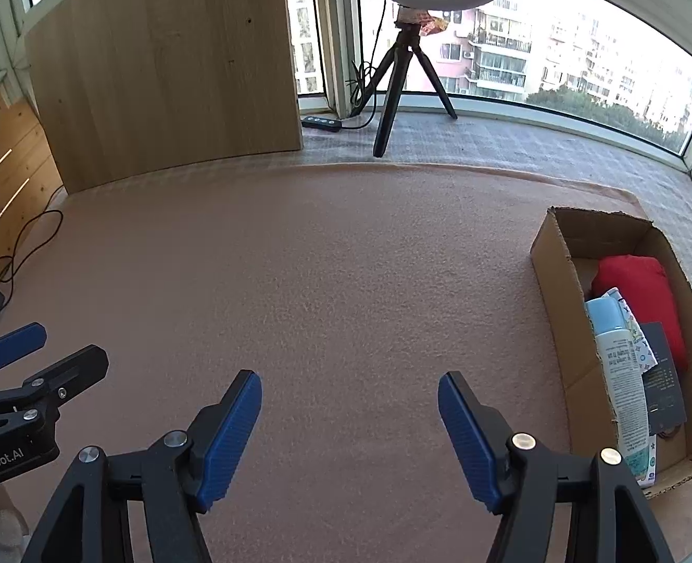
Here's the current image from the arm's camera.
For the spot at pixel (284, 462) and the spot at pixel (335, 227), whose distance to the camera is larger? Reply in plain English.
Measured from the camera, the farther of the spot at pixel (284, 462) and the spot at pixel (335, 227) is the spot at pixel (335, 227).
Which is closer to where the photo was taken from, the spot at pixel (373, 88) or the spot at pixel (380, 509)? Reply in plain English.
In the depth comparison of the spot at pixel (373, 88) and the spot at pixel (380, 509), the closer one is the spot at pixel (380, 509).
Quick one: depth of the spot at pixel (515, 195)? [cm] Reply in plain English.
The range from the camera to the spot at pixel (515, 195) is 34.9 cm.
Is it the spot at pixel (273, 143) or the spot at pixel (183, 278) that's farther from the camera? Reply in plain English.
Between the spot at pixel (183, 278) and the spot at pixel (273, 143), the one that lies farther from the camera is the spot at pixel (273, 143).
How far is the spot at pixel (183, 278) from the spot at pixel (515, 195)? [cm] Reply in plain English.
A string stretched from the spot at pixel (183, 278) to the spot at pixel (515, 195) would measure 39.6 cm.
